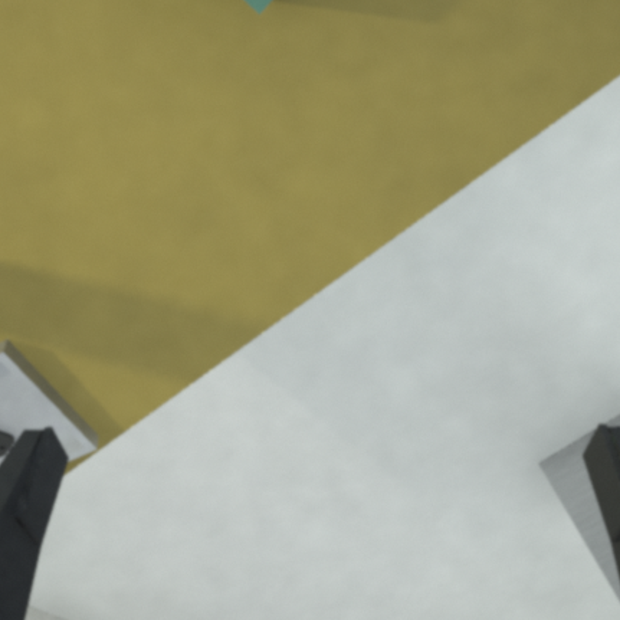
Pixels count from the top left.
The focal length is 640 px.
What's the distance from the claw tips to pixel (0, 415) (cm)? ~42.1cm
